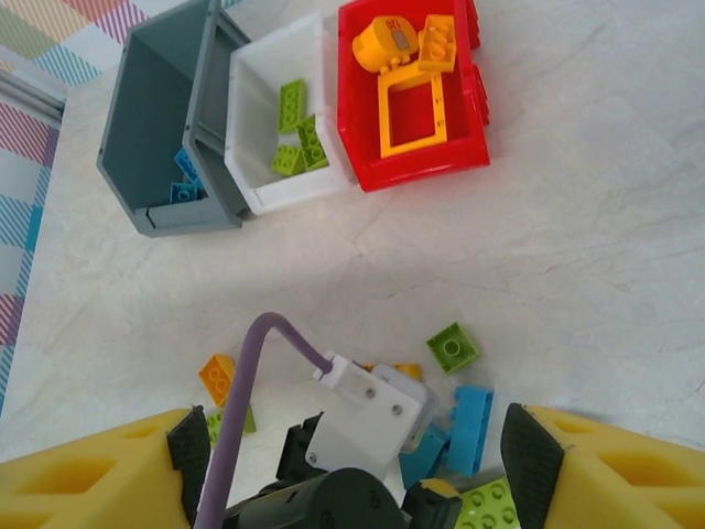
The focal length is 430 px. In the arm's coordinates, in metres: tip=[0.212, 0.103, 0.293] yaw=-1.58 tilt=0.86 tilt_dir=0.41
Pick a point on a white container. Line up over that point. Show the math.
White container: pixel (256, 132)
Spot straight below the gripper: (513, 408)
Gap right in the picture ≈ -0.233 m
Gap up in the picture ≈ 0.297 m
Picture right, in the arm's axes = (cos(yaw), sin(yaw)) = (cos(-1.58), sin(-1.58)) = (-0.009, -1.000)
Picture up, in the arm's axes = (-sin(yaw), cos(yaw)) = (1.000, -0.009)
Move = gap right × picture right + gap up × picture up = -0.233 × (-0.009, -1.000) + 0.297 × (1.000, -0.009) = (0.299, 0.230) m
Goal = tip + move = (0.212, 0.103) + (0.299, 0.230) = (0.511, 0.333) m
Distance to move = √(0.299² + 0.230²) = 0.377 m
Lined up before the move (within 0.02 m)? 0.377 ≥ 0.02, so no
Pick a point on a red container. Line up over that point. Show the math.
Red container: pixel (358, 100)
Spot straight below the gripper: (513, 408)
Gap right in the picture ≈ -0.097 m
Gap up in the picture ≈ 0.275 m
Picture right, in the arm's axes = (cos(yaw), sin(yaw)) = (cos(-1.58), sin(-1.58)) = (-0.009, -1.000)
Picture up, in the arm's axes = (-sin(yaw), cos(yaw)) = (1.000, -0.009)
Move = gap right × picture right + gap up × picture up = -0.097 × (-0.009, -1.000) + 0.275 × (1.000, -0.009) = (0.276, 0.095) m
Goal = tip + move = (0.212, 0.103) + (0.276, 0.095) = (0.488, 0.198) m
Distance to move = √(0.276² + 0.095²) = 0.292 m
Lined up before the move (within 0.02 m)? 0.292 ≥ 0.02, so no
